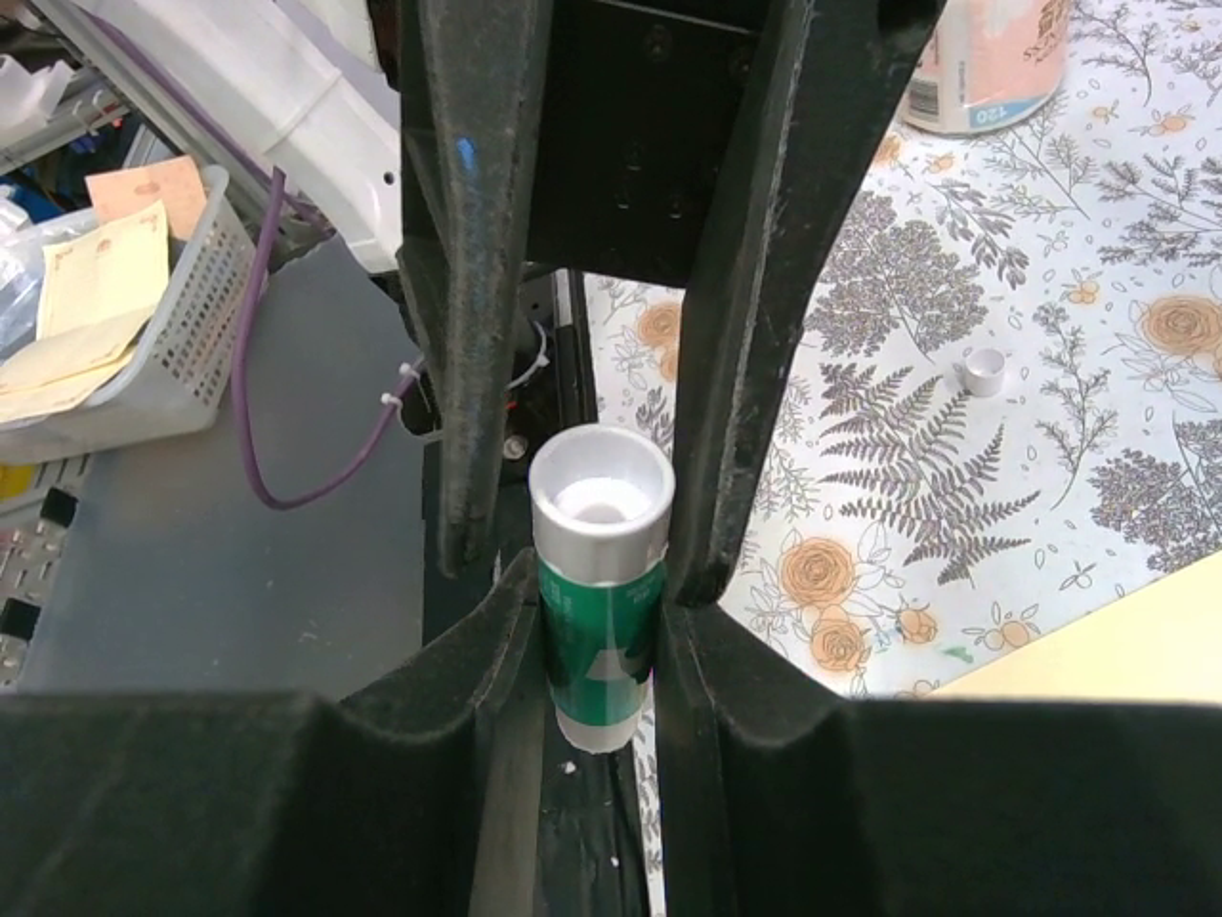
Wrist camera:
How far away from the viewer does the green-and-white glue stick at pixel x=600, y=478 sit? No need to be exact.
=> From where the picture was taken, the green-and-white glue stick at pixel x=600, y=478 is about 10 cm away.
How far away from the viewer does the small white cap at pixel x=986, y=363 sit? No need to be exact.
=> From where the picture was taken, the small white cap at pixel x=986, y=363 is about 42 cm away.
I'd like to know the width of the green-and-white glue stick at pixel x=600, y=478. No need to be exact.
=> The breadth of the green-and-white glue stick at pixel x=600, y=478 is about 2 cm.
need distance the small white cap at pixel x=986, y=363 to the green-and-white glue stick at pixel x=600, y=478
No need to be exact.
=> The real-world distance between the small white cap at pixel x=986, y=363 and the green-and-white glue stick at pixel x=600, y=478 is approximately 38 cm.
